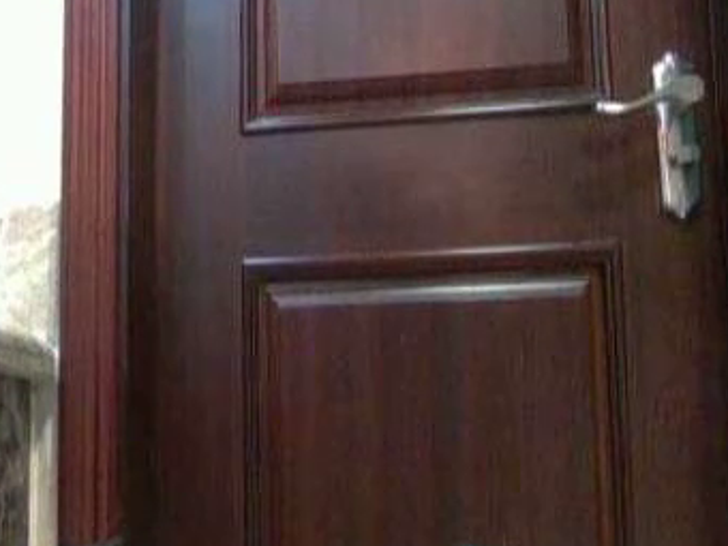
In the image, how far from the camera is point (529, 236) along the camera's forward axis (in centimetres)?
89.2

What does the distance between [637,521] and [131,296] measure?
616mm

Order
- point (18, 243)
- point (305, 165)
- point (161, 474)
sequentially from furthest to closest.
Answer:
point (305, 165) → point (161, 474) → point (18, 243)

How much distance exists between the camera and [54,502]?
71.8cm

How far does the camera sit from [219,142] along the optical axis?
895mm

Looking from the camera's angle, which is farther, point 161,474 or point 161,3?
point 161,3

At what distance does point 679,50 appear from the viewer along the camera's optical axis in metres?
0.926

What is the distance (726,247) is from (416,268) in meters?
0.351

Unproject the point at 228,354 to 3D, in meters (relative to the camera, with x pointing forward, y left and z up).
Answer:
(0.859, 0.172, -0.076)

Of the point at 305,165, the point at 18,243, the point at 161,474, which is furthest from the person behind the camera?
the point at 305,165

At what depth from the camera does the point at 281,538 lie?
83.2 cm

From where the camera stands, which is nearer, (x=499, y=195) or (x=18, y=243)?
(x=18, y=243)

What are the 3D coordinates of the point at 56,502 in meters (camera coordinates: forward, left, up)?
(0.712, 0.336, -0.187)

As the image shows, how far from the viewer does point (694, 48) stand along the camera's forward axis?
0.923 m

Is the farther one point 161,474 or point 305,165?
point 305,165

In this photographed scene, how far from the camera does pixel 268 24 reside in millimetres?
920

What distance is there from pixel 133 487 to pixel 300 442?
20.6 centimetres

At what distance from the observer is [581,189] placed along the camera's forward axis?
0.901m

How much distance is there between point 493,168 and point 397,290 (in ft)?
0.539

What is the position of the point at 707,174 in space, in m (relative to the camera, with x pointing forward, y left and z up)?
(0.895, -0.396, 0.085)

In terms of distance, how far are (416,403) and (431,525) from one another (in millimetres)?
110

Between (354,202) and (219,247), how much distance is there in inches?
6.92

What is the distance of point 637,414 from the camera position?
0.864m
